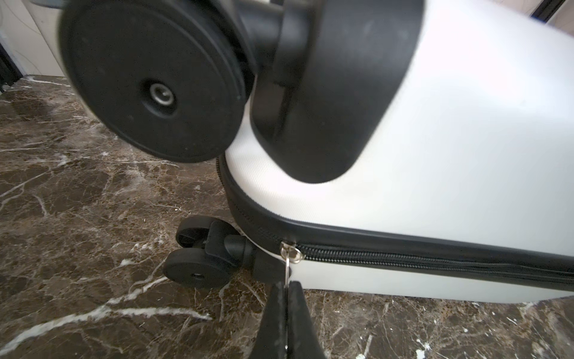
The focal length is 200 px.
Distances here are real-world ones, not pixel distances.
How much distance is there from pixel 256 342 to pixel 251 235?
5.3cm

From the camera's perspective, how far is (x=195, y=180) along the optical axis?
277mm

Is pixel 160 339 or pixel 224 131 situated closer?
pixel 224 131

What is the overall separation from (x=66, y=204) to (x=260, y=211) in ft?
0.873

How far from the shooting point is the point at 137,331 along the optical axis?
0.169m

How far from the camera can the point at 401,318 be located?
0.213m

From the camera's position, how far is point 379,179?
85mm

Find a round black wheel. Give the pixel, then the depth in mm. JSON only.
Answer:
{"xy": [198, 273], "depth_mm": 155}

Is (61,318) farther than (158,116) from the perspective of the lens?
Yes

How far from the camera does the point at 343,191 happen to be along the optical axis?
0.091m

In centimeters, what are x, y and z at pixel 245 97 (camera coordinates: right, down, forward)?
(-1.3, -2.5, 6.6)

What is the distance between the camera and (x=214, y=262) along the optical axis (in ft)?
0.500

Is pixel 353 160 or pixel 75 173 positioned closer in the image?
pixel 353 160

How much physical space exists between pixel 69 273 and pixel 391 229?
0.273m

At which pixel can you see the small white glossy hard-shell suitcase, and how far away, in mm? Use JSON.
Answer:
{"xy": [450, 140], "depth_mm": 76}

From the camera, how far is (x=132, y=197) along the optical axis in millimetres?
245

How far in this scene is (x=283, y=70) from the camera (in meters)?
0.065

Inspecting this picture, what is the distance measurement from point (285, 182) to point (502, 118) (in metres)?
0.085

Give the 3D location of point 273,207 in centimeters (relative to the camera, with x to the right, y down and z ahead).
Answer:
(-0.5, 1.3, 9.7)
